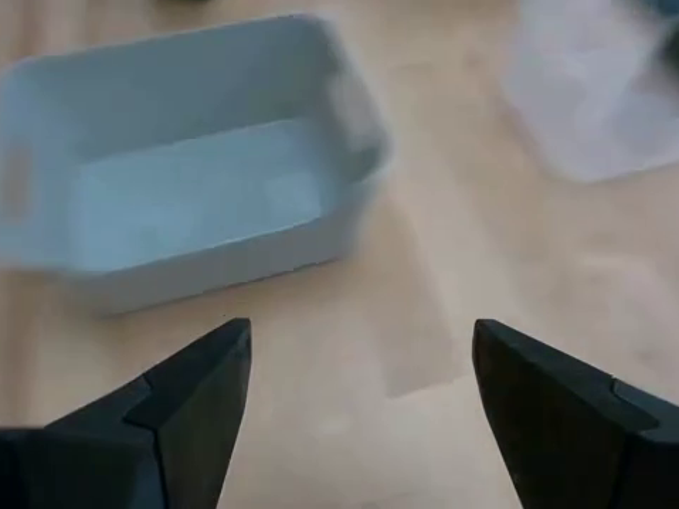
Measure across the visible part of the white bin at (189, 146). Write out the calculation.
Actual size ≈ 15.3 cm
Edges: (159, 37), (202, 291)
Size in the image = √((202 − 159)² + (291 − 37)²) = 258 px
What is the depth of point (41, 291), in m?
0.274
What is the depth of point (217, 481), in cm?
8.1
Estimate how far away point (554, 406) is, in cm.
7.3
